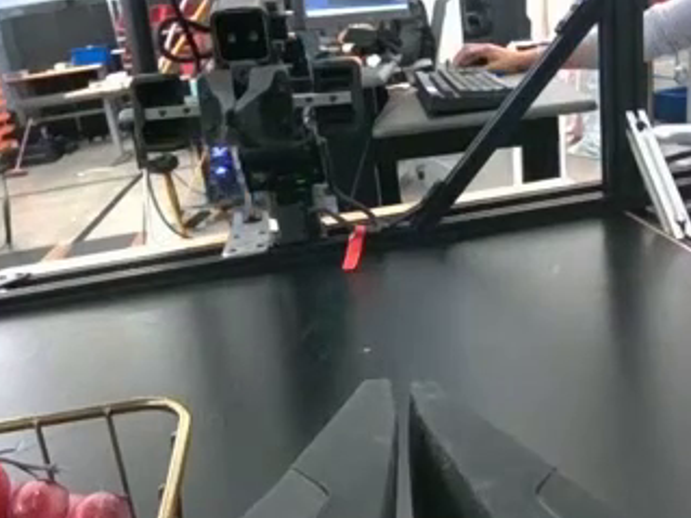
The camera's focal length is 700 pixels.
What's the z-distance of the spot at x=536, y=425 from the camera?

39.2 cm.

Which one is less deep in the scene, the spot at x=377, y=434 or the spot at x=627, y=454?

The spot at x=377, y=434.

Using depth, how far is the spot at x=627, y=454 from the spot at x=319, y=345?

23.5 cm.

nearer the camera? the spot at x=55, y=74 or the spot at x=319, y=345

The spot at x=319, y=345.

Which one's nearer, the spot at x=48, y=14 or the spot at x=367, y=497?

The spot at x=367, y=497.

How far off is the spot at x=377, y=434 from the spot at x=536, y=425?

33.3 cm.

